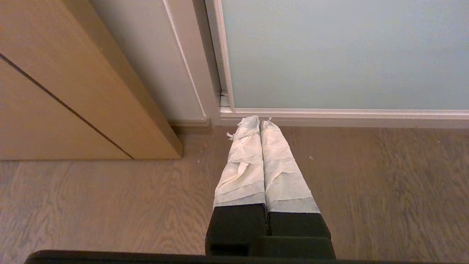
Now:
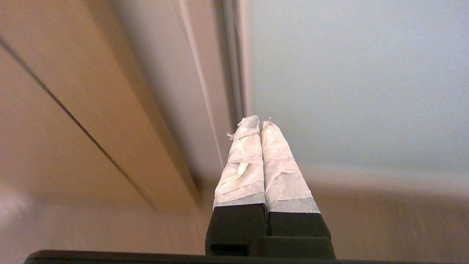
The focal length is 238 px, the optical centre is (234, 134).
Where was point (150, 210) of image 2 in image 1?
[128, 161]
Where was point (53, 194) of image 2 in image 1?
[14, 154]
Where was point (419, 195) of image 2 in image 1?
[405, 121]
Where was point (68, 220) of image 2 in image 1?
[40, 179]
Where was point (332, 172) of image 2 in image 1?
[318, 104]
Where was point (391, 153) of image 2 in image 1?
[382, 75]
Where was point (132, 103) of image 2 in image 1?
[60, 18]
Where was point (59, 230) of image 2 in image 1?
[32, 191]
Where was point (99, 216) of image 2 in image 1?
[73, 172]
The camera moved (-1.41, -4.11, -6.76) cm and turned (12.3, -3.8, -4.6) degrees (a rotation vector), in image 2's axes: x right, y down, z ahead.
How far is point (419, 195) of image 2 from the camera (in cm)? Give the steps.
In image 1: (405, 121)
Lens distortion: small
Corrected for the turn = (405, 121) rotated by (-12.3, 3.8, 4.6) degrees = (432, 189)
Parallax in x = 432 - 419 = 13 px
Pixels from centre = 432 - 234 = 198 px
Depth = (focal length × move right - pixels from centre × move ahead) / parallax = (238 × (-1.41) - 198 × (-6.76)) / 13 = (-335.58 - (-1338.48)) / 13 = 1002.9 / 13 = 77.1 cm
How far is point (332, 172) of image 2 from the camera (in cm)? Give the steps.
In image 1: (318, 104)
Lens distortion: small
Corrected for the turn = (318, 104) rotated by (-12.3, 3.8, 4.6) degrees = (336, 163)
Parallax in y = 163 - 172 = -9 px, too small to triangulate
Estimated depth ≈ 79.2 cm
